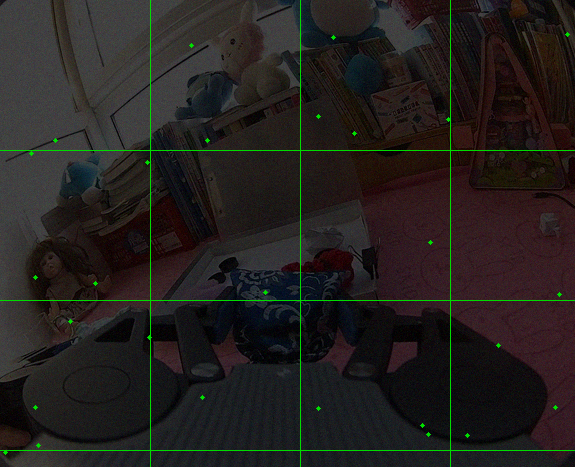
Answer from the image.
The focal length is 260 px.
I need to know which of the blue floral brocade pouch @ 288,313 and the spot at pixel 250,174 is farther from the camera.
the spot at pixel 250,174
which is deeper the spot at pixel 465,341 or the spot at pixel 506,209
the spot at pixel 506,209
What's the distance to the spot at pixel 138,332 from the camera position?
about 2.8in
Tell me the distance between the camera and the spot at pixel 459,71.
about 15.2in
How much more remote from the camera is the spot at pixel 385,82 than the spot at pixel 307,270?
about 6.4in
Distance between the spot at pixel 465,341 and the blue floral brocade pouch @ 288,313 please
about 2.9in
